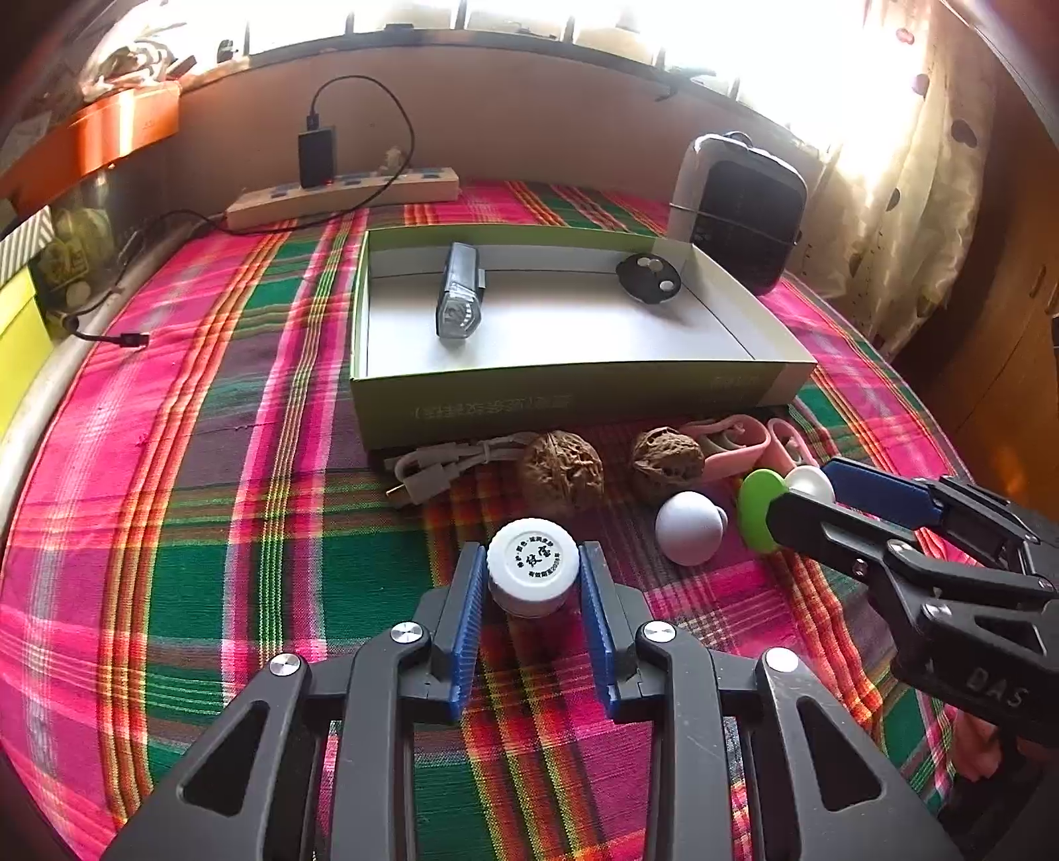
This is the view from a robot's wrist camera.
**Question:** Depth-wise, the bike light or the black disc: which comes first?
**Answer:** the bike light

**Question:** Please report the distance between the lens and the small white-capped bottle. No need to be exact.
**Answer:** about 11 centimeters

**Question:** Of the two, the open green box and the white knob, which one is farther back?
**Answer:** the open green box

